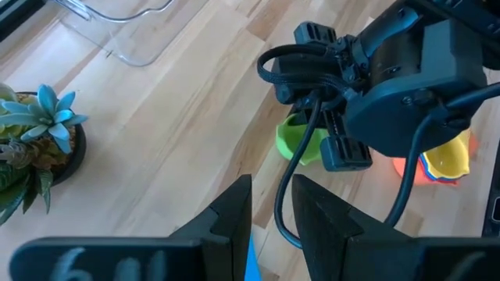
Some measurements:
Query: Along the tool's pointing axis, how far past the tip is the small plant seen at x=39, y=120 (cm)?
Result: 11.6 centimeters.
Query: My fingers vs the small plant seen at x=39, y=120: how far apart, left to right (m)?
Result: Left 0.197 meters.
